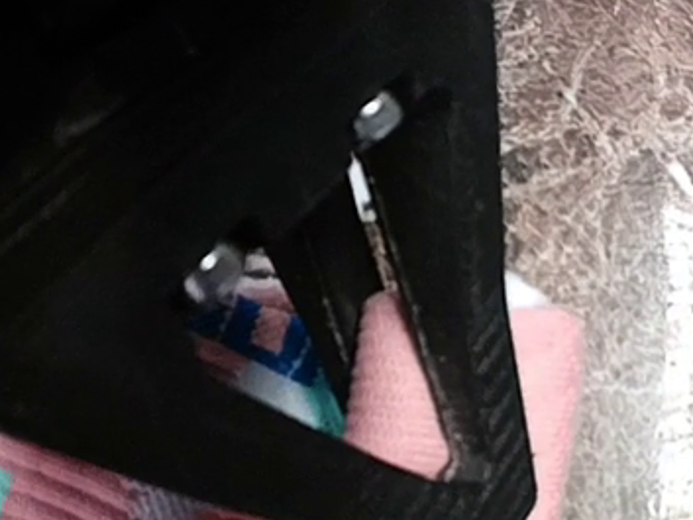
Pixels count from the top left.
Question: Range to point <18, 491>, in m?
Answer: Approx. 0.102 m

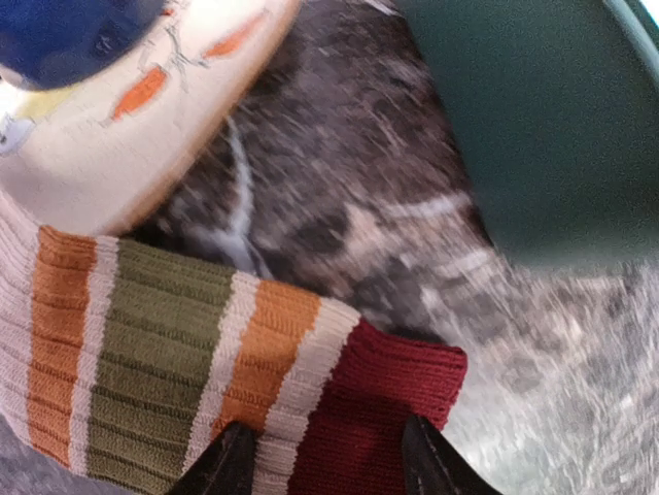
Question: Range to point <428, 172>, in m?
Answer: Approx. 0.115 m

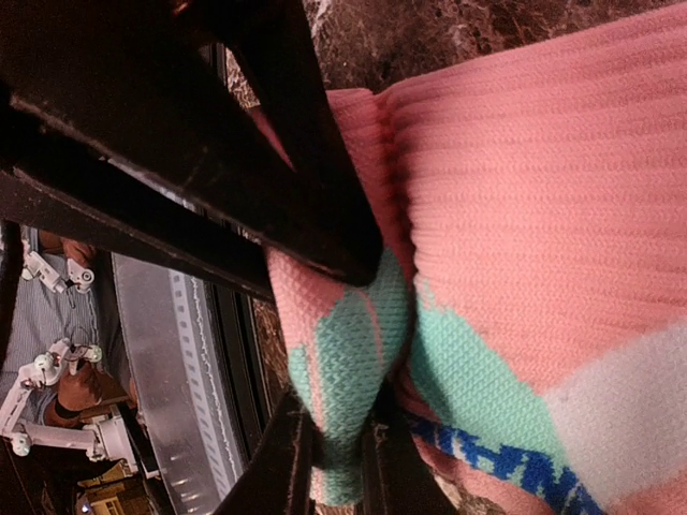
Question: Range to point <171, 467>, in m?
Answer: Approx. 0.426 m

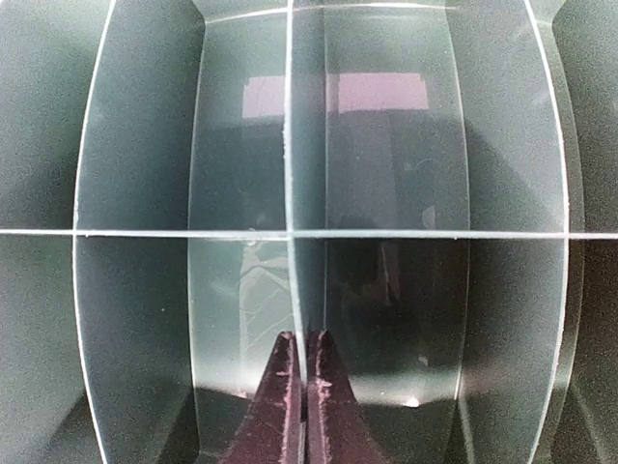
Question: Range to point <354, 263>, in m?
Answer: Approx. 0.139 m

